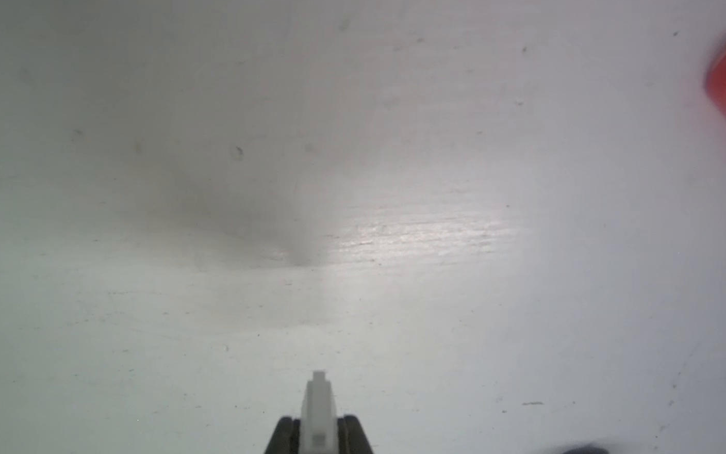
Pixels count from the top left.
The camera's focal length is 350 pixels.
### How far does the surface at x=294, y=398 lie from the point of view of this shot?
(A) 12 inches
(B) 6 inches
(B)

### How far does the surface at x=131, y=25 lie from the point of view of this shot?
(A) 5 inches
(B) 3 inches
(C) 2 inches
(B)

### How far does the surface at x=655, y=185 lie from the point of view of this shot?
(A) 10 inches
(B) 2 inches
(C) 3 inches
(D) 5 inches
(D)

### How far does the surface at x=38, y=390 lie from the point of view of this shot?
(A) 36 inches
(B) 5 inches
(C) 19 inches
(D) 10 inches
(B)

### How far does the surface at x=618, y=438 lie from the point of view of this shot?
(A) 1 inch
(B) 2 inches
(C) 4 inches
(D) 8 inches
(D)

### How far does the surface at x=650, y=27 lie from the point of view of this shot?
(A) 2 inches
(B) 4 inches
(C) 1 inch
(B)

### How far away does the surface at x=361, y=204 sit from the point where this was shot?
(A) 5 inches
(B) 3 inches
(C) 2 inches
(A)

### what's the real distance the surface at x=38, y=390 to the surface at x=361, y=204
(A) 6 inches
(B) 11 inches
(A)

